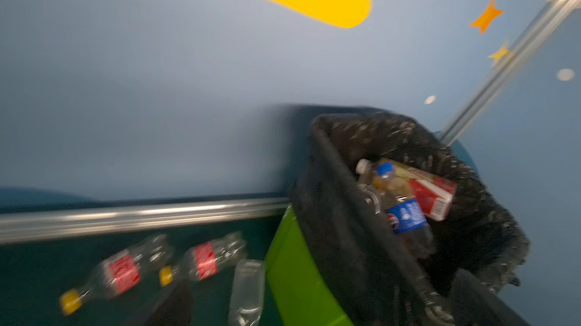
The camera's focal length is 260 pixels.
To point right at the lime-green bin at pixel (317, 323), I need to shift 0.001 m to the left and 0.348 m down.
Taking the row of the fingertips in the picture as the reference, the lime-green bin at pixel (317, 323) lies below it.
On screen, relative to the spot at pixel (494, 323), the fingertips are higher.
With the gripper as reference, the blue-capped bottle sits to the right.
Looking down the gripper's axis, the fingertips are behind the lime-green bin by 0.171 m.
